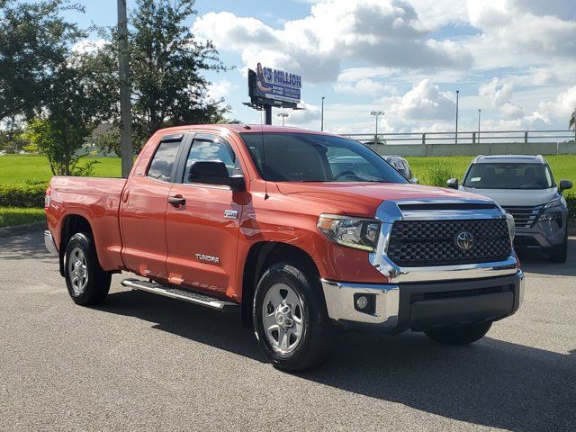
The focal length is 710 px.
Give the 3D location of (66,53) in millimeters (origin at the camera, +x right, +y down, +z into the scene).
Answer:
(-5529, -4049, 17625)

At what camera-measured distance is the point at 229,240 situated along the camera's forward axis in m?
5.88

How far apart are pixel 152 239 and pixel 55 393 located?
87.2 inches

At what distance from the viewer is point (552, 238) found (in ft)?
37.8

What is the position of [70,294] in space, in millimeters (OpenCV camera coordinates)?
(-2478, 898, 8062)

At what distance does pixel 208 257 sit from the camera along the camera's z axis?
6.11 m

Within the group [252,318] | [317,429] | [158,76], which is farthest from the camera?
[158,76]

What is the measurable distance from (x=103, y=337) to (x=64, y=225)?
230 centimetres

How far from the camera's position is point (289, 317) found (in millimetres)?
5355

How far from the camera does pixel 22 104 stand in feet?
55.5

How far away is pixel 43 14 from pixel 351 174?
13510 millimetres

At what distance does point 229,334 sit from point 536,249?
25.6 feet

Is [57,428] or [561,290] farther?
[561,290]

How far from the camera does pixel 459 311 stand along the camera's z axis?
5047mm

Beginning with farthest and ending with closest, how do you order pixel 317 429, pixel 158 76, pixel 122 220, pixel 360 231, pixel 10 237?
pixel 158 76 → pixel 10 237 → pixel 122 220 → pixel 360 231 → pixel 317 429

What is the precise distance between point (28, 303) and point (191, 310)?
1881 millimetres

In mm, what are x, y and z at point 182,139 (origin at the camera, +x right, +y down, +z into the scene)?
(-1033, -743, 6910)

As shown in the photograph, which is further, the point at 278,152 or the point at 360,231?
the point at 278,152

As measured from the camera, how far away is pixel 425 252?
199 inches

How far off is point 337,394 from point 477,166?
31.8 feet

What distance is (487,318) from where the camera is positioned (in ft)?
17.4

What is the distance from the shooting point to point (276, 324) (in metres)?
5.45
